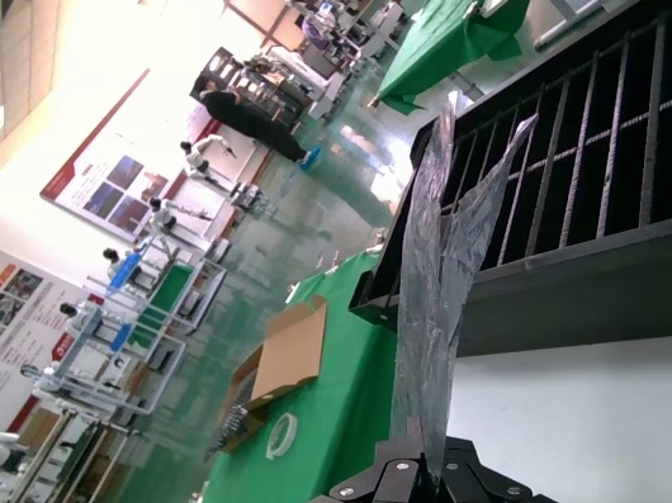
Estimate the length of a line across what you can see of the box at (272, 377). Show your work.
Actual size ≈ 43.8 cm
Edge pixels: (224, 450), (325, 299)
Size in the image = √((325 - 224)² + (450 - 299)²) = 182 px
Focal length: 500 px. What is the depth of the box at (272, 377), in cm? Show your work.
Distance = focal length · actual size / size in the image = 500 · 43.8 / 182 = 120.3 cm
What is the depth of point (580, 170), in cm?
47.1
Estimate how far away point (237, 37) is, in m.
7.467
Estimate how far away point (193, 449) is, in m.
4.107
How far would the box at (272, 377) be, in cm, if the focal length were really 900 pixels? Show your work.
Distance = focal length · actual size / size in the image = 900 · 43.8 / 182 = 216.6 cm
